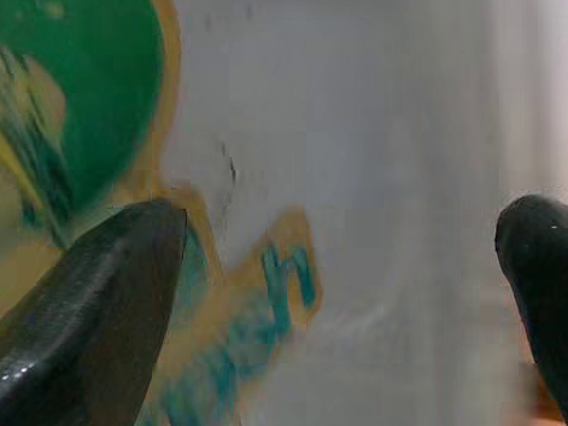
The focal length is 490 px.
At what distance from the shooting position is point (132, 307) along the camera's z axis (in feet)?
0.253

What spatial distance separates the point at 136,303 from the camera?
0.079 meters

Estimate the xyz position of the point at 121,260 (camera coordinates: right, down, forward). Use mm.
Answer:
(-24, 7, 74)

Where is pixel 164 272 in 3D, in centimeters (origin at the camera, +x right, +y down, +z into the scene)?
(-2.1, 1.0, 8.8)

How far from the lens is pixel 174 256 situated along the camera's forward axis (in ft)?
0.300

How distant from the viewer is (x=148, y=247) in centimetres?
8.2

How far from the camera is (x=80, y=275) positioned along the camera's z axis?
2.68 inches

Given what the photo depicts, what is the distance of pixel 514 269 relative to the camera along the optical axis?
0.306 feet

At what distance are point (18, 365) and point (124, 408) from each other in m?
0.024

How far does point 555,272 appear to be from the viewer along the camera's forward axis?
7.8cm

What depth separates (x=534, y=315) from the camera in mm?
86

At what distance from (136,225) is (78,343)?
0.070 feet

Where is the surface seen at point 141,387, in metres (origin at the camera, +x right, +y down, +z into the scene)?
(-0.024, 0.030, 0.086)

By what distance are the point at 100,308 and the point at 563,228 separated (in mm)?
71

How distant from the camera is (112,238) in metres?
0.075

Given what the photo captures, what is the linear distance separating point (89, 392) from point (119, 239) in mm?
21
